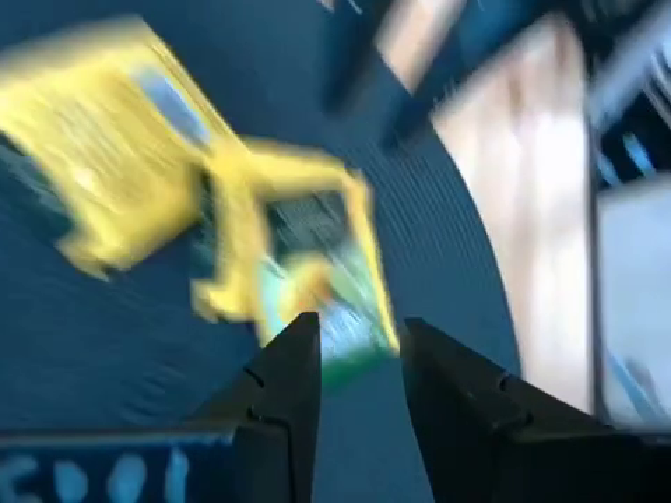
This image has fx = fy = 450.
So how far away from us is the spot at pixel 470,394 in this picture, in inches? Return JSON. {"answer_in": 2.7}
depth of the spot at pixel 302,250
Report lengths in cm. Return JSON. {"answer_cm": 17.1}
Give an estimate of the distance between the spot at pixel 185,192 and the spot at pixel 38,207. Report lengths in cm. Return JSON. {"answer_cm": 4.4}
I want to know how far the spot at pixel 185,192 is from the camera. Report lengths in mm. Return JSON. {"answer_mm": 154}
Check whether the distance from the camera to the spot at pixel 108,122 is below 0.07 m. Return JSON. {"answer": false}
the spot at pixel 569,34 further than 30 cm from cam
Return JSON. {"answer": true}
